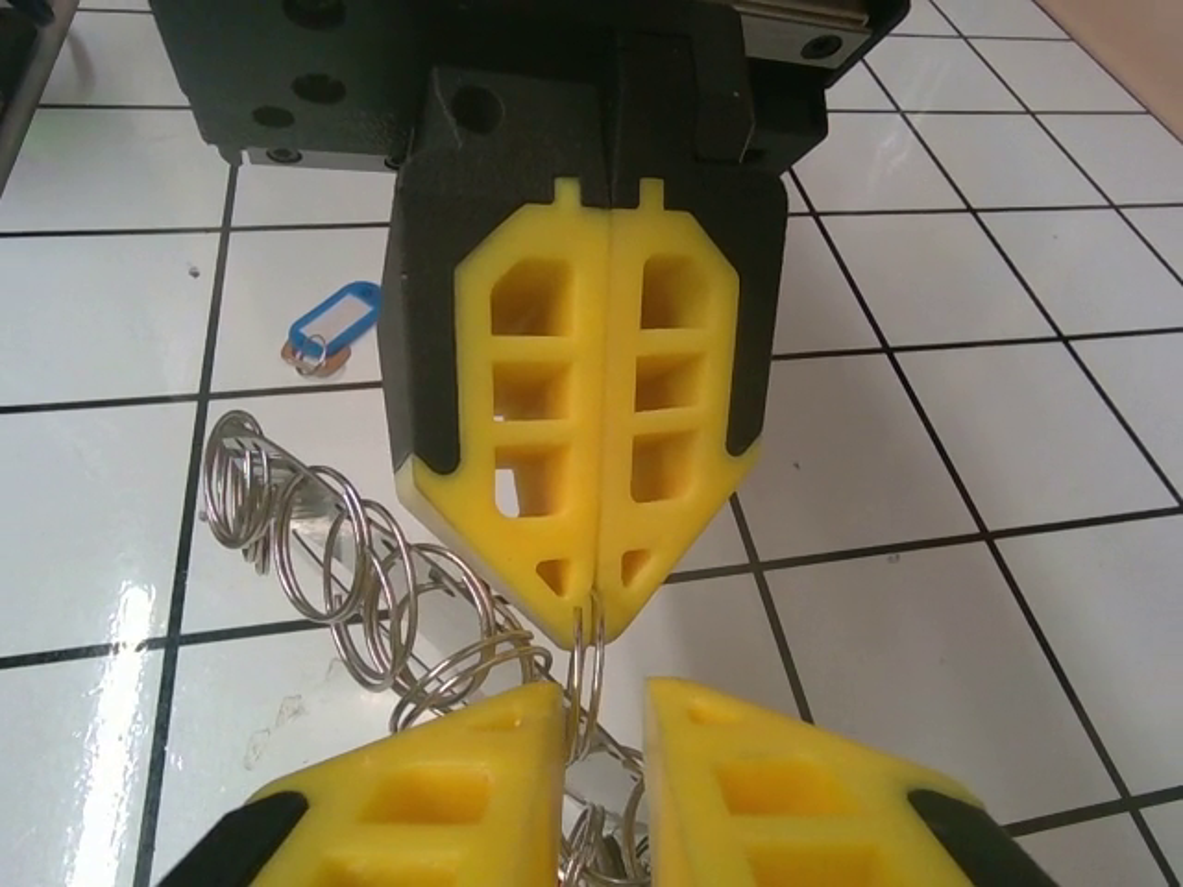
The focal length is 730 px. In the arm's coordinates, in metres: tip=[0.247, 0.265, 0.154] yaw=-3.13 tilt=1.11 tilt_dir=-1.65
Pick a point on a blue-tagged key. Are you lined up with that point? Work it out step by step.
Blue-tagged key: pixel (335, 324)
Going straight down, the gripper lands at: (526, 871)
Offset right in the image ≈ -0.091 m
Offset up in the image ≈ 0.202 m
Image right, in the arm's axes = (cos(yaw), sin(yaw)) = (cos(-3.13), sin(-3.13)) = (-1.000, -0.012)
Image up, in the arm's axes = (-sin(yaw), cos(yaw)) = (0.012, -1.000)
Move = offset right · image right + offset up · image up = -0.091 · (-1.000, -0.012) + 0.202 · (0.012, -1.000) = (0.093, -0.201) m
Target = tip + move = (0.247, 0.265) + (0.093, -0.201) = (0.340, 0.064) m
Length of the move = √(0.093² + (-0.201)²) = 0.221 m
Lined up (within 0.02 m)? 0.221 ≥ 0.02, so no
